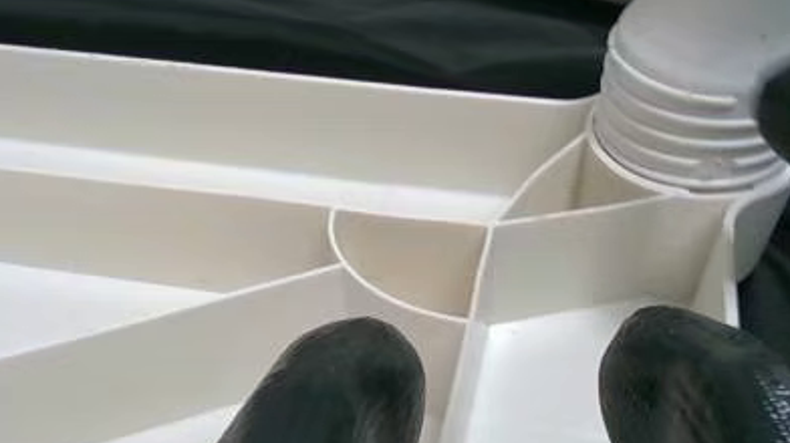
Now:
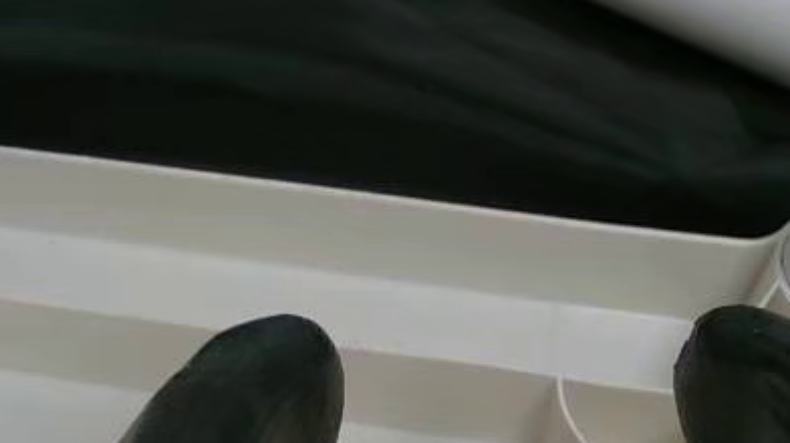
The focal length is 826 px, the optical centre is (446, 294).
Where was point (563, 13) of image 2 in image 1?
out of view
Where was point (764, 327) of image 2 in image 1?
on the gripper
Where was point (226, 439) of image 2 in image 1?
on the gripper
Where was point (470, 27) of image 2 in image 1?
out of view
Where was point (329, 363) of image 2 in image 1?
on the gripper
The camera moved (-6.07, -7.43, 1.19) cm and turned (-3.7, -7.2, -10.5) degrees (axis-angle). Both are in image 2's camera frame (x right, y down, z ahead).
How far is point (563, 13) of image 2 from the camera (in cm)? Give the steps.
In image 1: out of view, so can't triangulate
Depth by eye ≈ 35.1 cm
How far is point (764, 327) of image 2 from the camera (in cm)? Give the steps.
In image 1: it moves with the camera, so can't triangulate
Depth by eye ≈ 8.8 cm
